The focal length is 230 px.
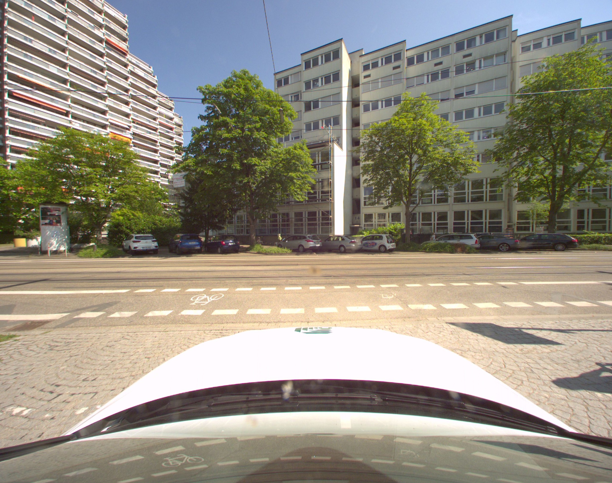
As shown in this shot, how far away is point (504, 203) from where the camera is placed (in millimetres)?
26572

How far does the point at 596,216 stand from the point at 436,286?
4153 cm

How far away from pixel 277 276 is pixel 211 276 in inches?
95.0

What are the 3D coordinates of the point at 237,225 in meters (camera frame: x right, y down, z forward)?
(-10.46, -2.04, 33.07)

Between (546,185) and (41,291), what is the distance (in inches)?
1319

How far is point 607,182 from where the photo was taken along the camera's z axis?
8.46 m

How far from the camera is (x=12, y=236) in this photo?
31346mm

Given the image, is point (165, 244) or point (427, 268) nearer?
point (427, 268)

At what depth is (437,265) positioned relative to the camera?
1028 centimetres

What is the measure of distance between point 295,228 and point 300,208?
2551 millimetres

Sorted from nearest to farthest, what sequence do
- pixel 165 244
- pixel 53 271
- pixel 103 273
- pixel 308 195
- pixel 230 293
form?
pixel 230 293
pixel 103 273
pixel 53 271
pixel 165 244
pixel 308 195

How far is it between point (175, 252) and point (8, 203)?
28.8 metres

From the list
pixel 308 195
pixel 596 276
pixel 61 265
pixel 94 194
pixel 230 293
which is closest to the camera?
pixel 230 293

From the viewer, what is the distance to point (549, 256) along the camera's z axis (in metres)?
13.9

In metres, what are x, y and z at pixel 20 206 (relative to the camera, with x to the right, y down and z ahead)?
(-39.73, -4.55, 31.41)

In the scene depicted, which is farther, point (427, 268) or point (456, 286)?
point (427, 268)

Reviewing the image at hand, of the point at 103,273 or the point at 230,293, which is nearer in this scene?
the point at 230,293

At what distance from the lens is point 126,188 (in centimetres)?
1833

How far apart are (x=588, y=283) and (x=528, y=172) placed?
2204cm

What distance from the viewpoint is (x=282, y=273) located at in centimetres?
872

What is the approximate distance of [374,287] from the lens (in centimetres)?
651

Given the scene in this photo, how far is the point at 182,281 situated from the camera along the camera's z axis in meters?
7.58

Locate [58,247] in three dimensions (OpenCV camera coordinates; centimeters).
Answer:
(-2046, 58, 1861)
